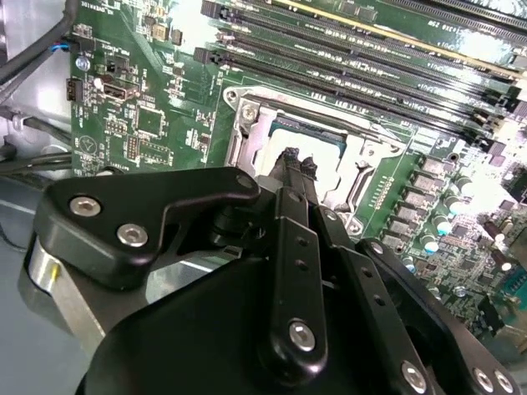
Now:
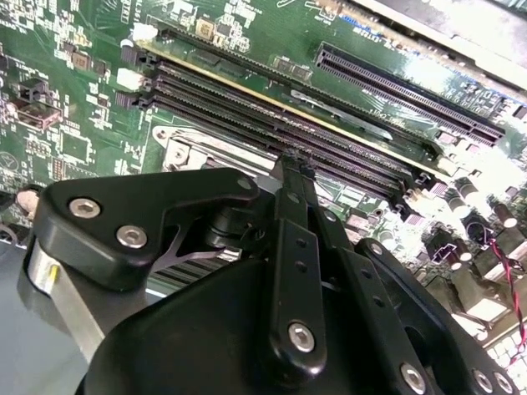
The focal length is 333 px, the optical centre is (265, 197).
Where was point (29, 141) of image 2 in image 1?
[108, 121]
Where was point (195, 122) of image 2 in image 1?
[264, 79]
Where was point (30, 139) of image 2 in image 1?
[109, 119]
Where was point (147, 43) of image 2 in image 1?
out of view
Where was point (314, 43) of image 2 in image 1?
out of view
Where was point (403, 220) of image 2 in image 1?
[485, 155]
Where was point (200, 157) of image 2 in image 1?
[270, 113]
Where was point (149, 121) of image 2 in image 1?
[220, 84]
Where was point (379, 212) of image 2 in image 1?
[454, 157]
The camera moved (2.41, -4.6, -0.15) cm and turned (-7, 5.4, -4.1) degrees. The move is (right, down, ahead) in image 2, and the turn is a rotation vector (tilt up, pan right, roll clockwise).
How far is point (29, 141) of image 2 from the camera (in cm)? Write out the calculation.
In image 1: (108, 121)
Lens distortion: small
Without the rotation = (108, 121) rotated by (7, -5.4, 4.1) degrees = (68, 58)
Parallax in y = 58 - 141 = -83 px
Pixels from centre = 58 - 197 = -139 px
Depth = (focal length * move down - pixels from centre * move ahead) / parallax = (333 * (-4.6) - (-139) * (-0.15)) / (-83) = (-1531.8 - 20.85) / (-83) = -1552.65 / (-83) = 18.7 cm
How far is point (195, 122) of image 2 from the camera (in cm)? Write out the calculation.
In image 1: (264, 79)
Lens distortion: small
Without the rotation = (264, 79) rotated by (7, -5.4, 4.1) degrees = (242, 29)
Parallax in y = 29 - 122 = -93 px
Pixels from centre = 29 - 197 = -168 px
Depth = (focal length * move down - pixels from centre * move ahead) / parallax = (333 * (-4.6) - (-168) * (-0.15)) / (-93) = (-1531.8 - 25.2) / (-93) = -1557 / (-93) = 16.7 cm
